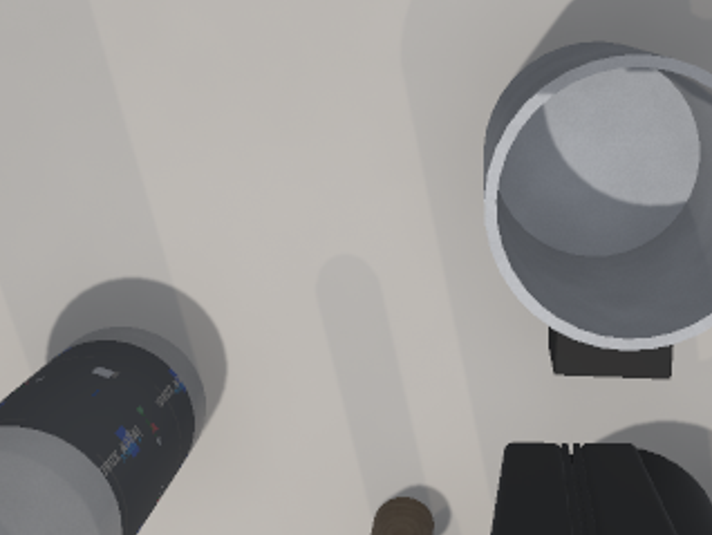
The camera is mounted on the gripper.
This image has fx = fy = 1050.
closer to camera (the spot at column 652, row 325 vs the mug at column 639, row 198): The spot at column 652, row 325
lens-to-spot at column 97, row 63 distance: 35.1cm
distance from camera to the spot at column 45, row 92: 35.5cm
